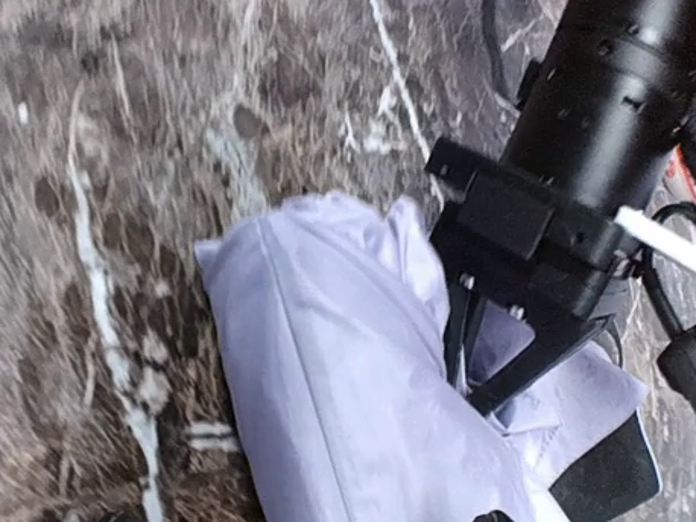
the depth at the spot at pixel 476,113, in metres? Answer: 0.300 metres
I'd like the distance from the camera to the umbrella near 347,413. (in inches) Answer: 4.6 inches
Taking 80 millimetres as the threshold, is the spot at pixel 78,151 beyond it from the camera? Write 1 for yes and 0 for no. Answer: 1
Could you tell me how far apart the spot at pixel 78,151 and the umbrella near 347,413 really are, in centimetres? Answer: 12.3 centimetres
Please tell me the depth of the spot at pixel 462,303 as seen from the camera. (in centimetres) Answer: 18.8 centimetres
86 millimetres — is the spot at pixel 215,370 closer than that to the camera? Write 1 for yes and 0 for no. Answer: 0
